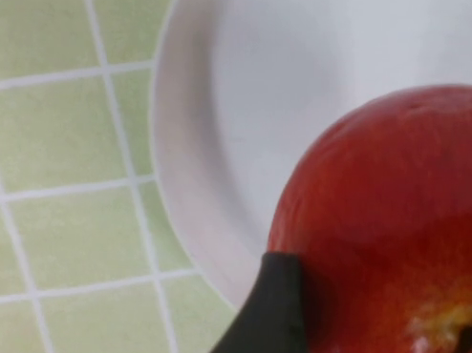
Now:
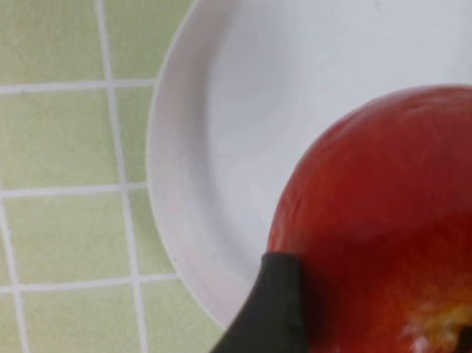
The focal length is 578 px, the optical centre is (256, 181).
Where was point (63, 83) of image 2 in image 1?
[55, 73]
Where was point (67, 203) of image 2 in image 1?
[75, 202]
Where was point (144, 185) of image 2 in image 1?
[152, 177]
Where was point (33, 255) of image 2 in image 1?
[46, 259]
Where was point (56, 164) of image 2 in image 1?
[59, 162]
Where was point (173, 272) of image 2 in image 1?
[192, 267]
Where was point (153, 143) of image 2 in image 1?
[156, 132]
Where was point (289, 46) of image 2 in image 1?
[299, 8]
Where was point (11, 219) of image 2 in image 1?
[19, 224]
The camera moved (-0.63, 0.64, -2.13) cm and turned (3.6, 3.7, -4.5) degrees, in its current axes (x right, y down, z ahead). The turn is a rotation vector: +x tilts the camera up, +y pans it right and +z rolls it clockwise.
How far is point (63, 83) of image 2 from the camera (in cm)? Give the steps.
Same point in image 1: (55, 73)
Lens distortion: small
With the camera's turn undone = (55, 73) rotated by (-3.6, -3.7, 4.5) degrees = (22, 91)
Disparity in x = 22 - 63 = -41 px
Pixels from centre = 22 - 256 = -234 px
Depth = (focal length * move right - pixels from centre * move ahead) / disparity = (578 * (-0.63) - (-234) * (-2.13)) / (-41) = (-364.14 - 498.42) / (-41) = -862.56 / (-41) = 21.0 cm
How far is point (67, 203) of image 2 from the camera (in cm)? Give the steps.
Same point in image 1: (75, 202)
Lens distortion: small
With the camera's turn undone = (75, 202) rotated by (-3.6, -3.7, 4.5) degrees = (30, 223)
Disparity in x = 30 - 67 = -37 px
Pixels from centre = 30 - 256 = -226 px
Depth = (focal length * move right - pixels from centre * move ahead) / disparity = (578 * (-0.63) - (-226) * (-2.13)) / (-37) = (-364.14 - 481.38) / (-37) = -845.52 / (-37) = 22.9 cm
